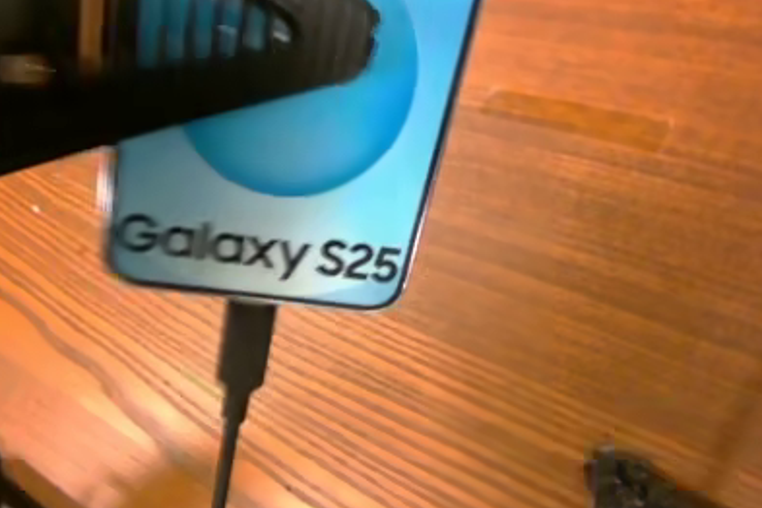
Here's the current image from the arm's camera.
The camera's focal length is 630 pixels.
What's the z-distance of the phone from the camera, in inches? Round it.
5
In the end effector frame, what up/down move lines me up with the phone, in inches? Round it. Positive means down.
-1
